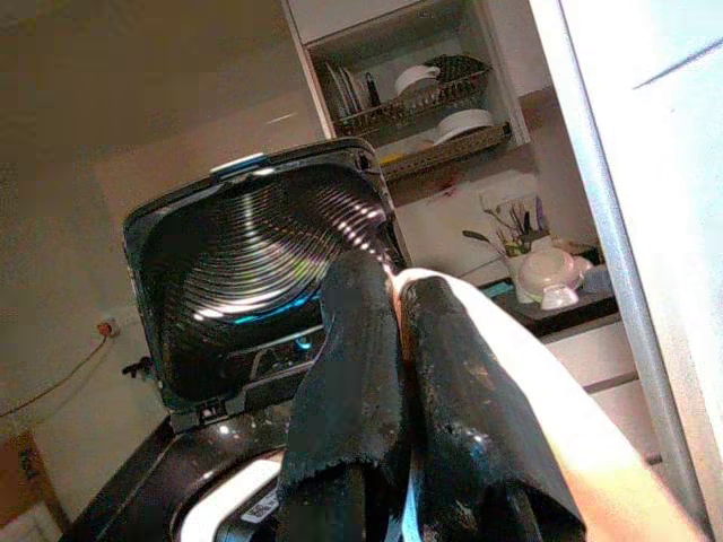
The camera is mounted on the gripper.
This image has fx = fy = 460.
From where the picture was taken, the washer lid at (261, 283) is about 0.733 metres away.
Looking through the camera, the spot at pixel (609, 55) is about 0.291 metres away.
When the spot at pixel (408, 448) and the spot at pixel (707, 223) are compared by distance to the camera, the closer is the spot at pixel (408, 448).
